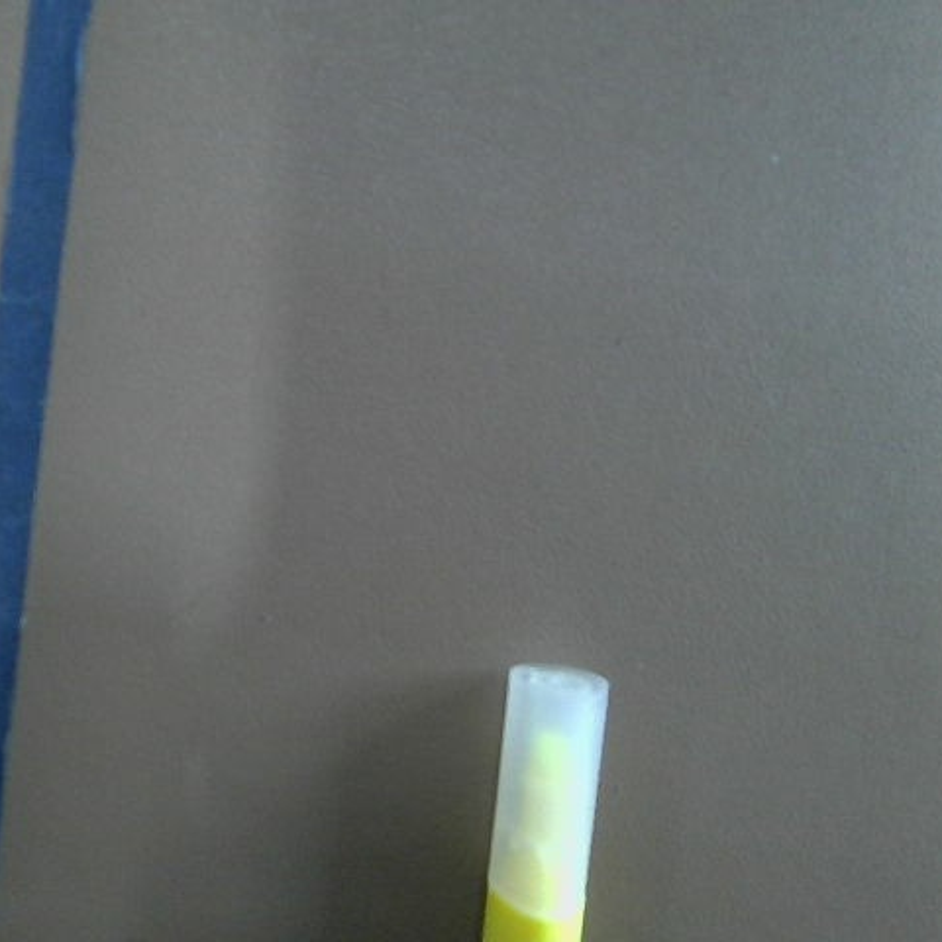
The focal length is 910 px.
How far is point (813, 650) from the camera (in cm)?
15.1
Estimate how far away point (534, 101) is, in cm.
14.6
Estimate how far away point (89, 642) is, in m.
0.15
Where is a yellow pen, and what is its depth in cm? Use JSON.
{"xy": [558, 705], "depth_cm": 14.5}
